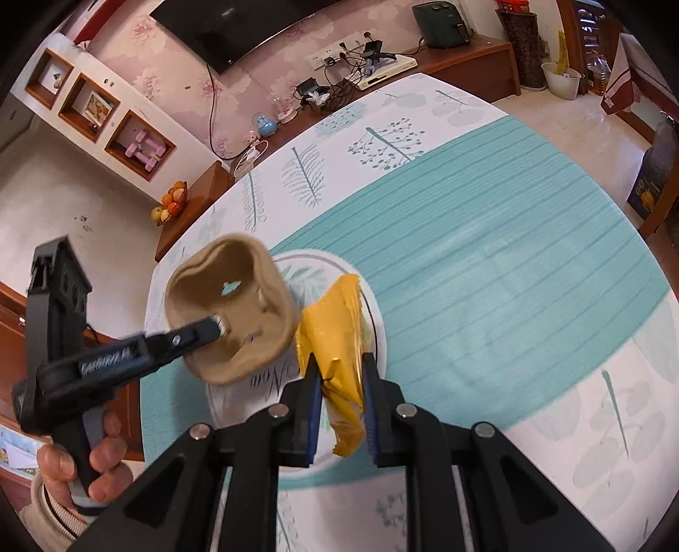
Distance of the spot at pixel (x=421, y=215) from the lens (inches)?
approximately 7.6 inches
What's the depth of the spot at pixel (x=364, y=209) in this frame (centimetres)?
approximately 22.6 centimetres
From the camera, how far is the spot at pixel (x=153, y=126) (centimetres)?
approximately 87.5 centimetres
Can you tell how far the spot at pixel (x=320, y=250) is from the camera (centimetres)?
approximately 23.3 centimetres
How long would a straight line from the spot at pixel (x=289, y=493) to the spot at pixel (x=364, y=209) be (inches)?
approximately 9.8 inches
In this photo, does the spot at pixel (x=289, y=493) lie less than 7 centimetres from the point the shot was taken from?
no
